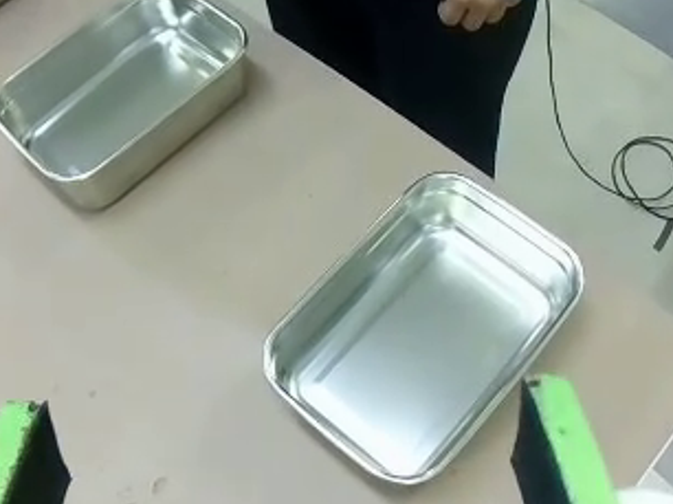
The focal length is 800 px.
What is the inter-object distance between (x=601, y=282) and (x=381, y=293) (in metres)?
0.153

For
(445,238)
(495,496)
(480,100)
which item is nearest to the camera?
(495,496)

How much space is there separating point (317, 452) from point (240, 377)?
70mm

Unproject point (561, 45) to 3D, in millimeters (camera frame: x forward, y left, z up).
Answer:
(1792, -540, 485)

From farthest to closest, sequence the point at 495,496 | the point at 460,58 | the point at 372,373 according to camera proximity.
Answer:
the point at 460,58 > the point at 372,373 > the point at 495,496

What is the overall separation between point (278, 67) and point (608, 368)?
0.343 meters

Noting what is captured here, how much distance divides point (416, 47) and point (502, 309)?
1.637 ft

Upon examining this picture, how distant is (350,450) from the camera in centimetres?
45.1

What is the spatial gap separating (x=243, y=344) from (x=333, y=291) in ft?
0.236

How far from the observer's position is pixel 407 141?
0.585 meters

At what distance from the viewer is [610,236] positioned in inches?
60.81

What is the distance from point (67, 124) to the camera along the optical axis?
1.993 ft

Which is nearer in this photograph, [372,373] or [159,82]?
[372,373]

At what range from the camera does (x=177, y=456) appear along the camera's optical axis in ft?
1.564

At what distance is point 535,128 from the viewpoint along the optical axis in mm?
1672

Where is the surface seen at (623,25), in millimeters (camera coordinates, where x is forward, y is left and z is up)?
(1822, -715, 551)

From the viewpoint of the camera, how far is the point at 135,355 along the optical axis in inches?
20.08

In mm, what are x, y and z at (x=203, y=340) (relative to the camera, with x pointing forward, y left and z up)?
(514, 87, -58)

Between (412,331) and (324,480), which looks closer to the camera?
(324,480)

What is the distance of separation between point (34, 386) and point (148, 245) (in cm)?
12.8

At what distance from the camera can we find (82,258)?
1.794ft

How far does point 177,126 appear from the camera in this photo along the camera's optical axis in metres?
0.561

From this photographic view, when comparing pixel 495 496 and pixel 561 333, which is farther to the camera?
pixel 561 333
